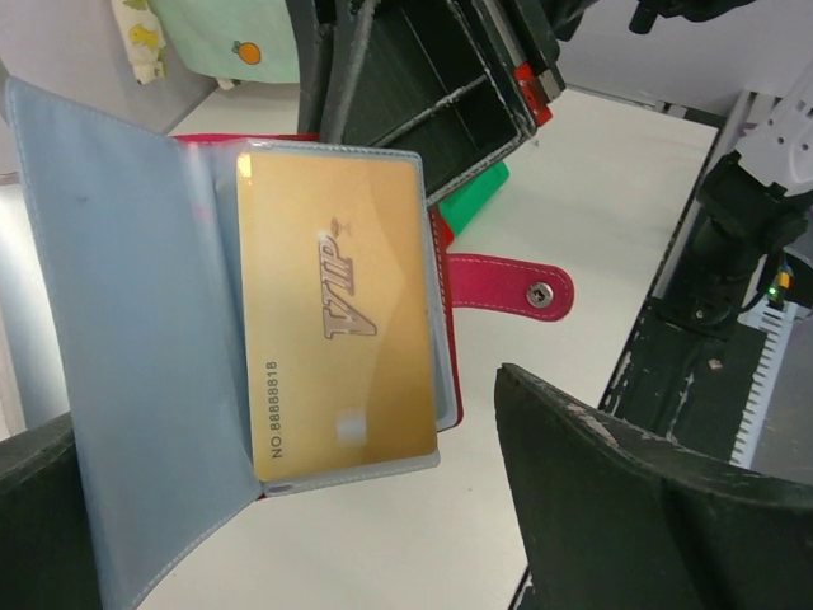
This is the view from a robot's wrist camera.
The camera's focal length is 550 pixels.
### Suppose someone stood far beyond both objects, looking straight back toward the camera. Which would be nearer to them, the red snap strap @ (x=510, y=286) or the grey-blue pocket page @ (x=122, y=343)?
The red snap strap

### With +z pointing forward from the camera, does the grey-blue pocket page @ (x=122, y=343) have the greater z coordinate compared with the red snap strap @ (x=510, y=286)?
No

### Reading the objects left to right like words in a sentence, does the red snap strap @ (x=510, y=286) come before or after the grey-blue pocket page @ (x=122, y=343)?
After

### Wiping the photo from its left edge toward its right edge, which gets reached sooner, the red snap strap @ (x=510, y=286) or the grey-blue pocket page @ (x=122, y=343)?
The grey-blue pocket page

